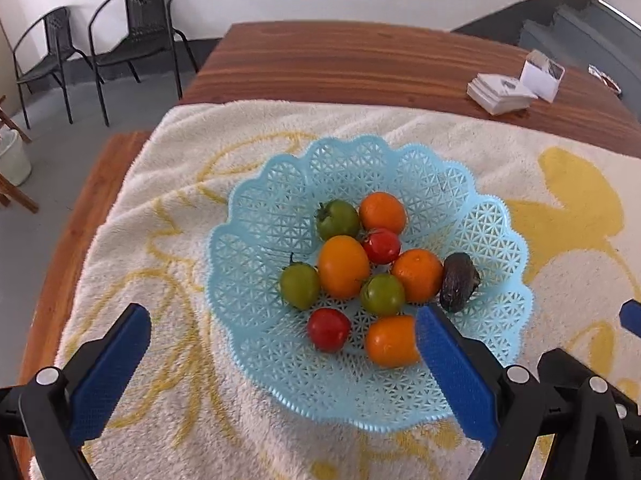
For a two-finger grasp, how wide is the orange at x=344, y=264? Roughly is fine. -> 35 millimetres
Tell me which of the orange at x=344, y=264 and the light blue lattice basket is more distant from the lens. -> the light blue lattice basket
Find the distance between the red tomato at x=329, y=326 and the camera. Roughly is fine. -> 193 millimetres
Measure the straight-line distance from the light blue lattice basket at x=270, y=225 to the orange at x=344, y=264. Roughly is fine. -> 65 millimetres
